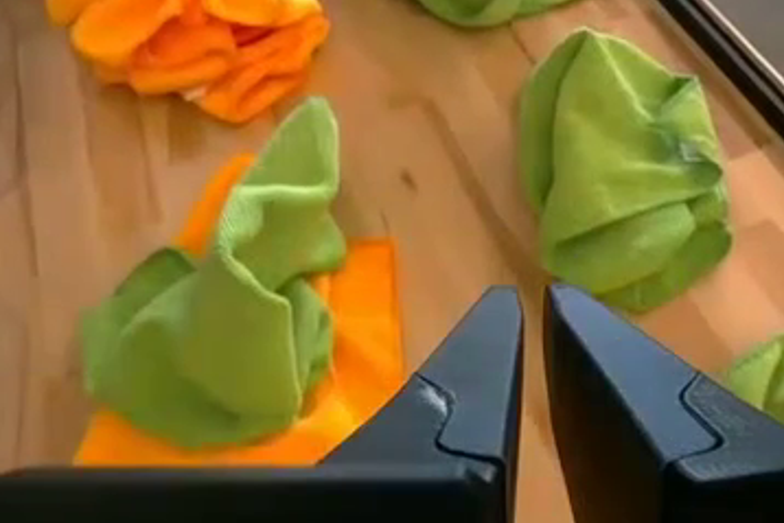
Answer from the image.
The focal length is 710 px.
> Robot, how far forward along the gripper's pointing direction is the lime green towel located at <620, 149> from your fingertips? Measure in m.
0.370 m
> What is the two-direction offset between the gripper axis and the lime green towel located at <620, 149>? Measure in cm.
right: 8.6 cm, down: 8.1 cm
